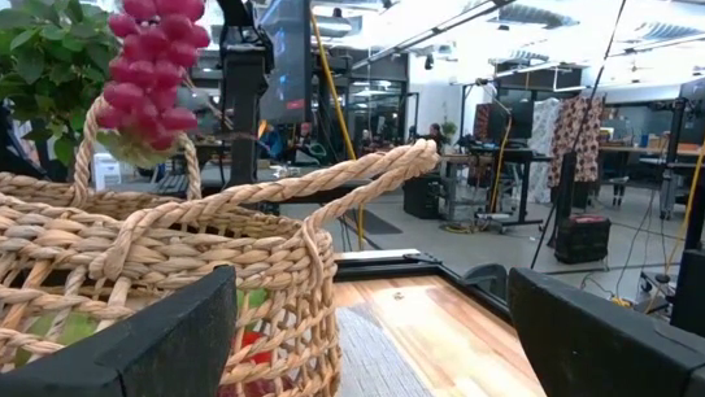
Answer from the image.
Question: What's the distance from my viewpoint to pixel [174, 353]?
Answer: The camera sees pixel [174, 353] at a depth of 7 cm.

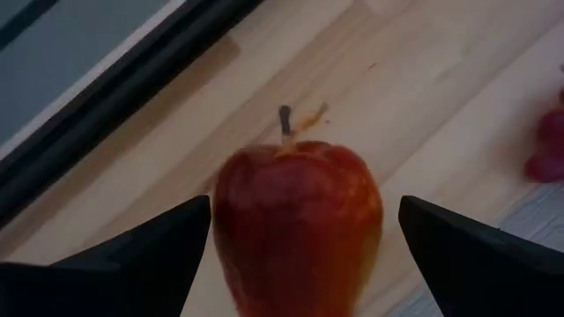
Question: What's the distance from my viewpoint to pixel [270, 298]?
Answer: The camera sees pixel [270, 298] at a depth of 11 cm.

